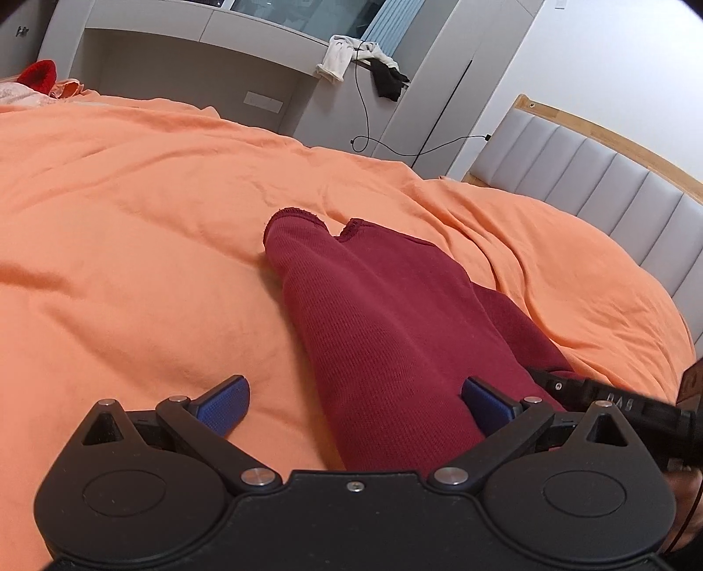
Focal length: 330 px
Input: Along the viewing direction, how far away is the spot at (501,60)?
Output: By my estimate, the spot at (501,60) is 1558 mm from the camera.
Input: How far away does the maroon garment @ (378,334) sit from the point where this was shot? Don't guess: give "missing" if it isn't shown.
Output: In camera coordinates, the maroon garment @ (378,334) has a depth of 139 mm.
Input: camera to the spot at (219,53) longer than camera to the orange bed @ (132,246)? Don't guess: give "missing" if it isn't shown.
Output: Yes
Input: What's the range from the camera to the spot at (263,366)?
Output: The spot at (263,366) sits 150 mm from the camera.
